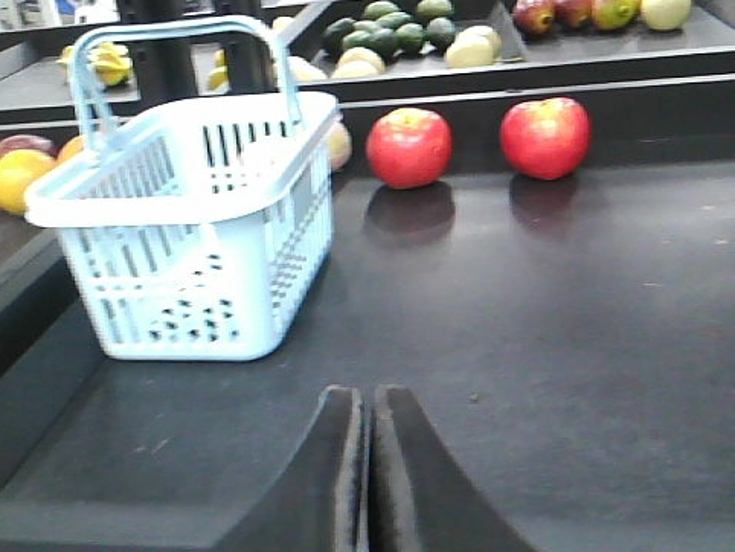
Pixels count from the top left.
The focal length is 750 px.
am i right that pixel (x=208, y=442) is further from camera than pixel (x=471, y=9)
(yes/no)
No.
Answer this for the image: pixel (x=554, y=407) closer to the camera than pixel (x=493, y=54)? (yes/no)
Yes.
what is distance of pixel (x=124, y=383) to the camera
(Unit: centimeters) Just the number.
60.0
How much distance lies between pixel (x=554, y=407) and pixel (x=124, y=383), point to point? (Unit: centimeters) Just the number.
32.9
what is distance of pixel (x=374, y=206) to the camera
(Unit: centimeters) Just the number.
85.6
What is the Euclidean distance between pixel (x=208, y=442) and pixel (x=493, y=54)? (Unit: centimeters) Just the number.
88.4
